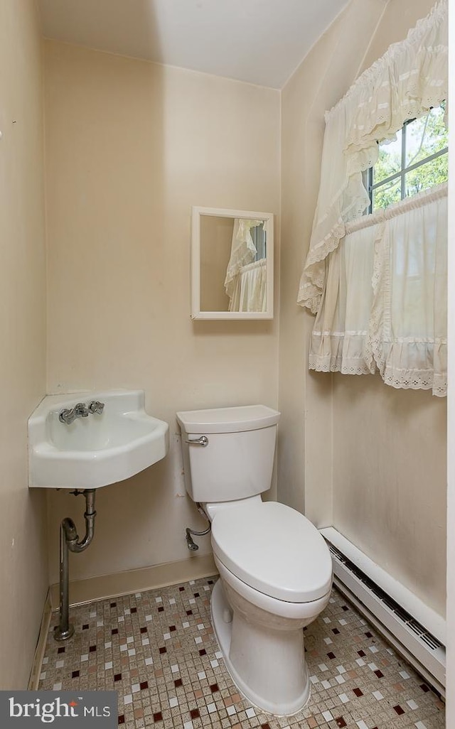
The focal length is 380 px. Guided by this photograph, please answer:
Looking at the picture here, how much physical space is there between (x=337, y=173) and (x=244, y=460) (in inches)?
46.4

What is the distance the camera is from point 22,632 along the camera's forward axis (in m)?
1.05

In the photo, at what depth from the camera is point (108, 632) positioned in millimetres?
1467

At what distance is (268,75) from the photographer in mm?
1717

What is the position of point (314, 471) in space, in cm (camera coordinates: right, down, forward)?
(39, 48, 171)

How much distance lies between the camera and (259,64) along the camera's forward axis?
5.39 ft

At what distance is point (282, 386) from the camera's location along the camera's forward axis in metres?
1.85

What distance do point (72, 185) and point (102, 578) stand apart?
164 cm

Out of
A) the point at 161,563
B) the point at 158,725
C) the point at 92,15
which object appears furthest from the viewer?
the point at 161,563

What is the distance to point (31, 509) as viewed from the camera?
1.23m

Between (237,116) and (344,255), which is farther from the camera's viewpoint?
(237,116)

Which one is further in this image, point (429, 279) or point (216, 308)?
point (216, 308)

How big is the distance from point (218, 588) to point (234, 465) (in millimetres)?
556

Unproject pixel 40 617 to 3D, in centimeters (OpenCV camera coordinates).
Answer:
(-66, 89, 136)

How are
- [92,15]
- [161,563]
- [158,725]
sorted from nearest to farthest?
1. [158,725]
2. [92,15]
3. [161,563]

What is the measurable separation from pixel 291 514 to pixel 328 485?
38cm

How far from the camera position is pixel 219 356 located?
178 cm

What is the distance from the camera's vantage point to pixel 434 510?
4.01 feet

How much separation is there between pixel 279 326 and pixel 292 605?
118cm

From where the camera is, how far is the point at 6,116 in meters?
0.91

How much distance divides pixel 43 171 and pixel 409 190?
1.35m

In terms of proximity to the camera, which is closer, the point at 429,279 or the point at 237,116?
the point at 429,279

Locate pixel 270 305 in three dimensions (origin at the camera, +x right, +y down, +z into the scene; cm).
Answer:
(19, -26, 171)
